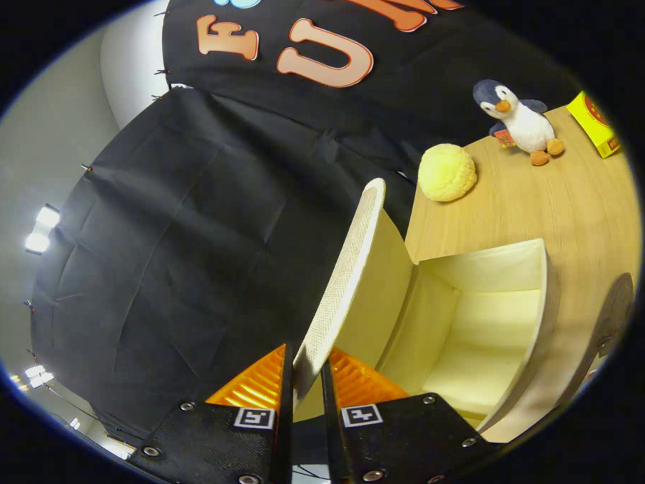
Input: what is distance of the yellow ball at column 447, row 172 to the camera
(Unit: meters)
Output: 0.488 meters.
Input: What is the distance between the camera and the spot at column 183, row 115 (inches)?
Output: 32.6 inches.
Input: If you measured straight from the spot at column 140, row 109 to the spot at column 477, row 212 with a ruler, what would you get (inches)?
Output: 66.9 inches.
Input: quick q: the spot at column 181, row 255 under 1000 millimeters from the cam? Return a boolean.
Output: True
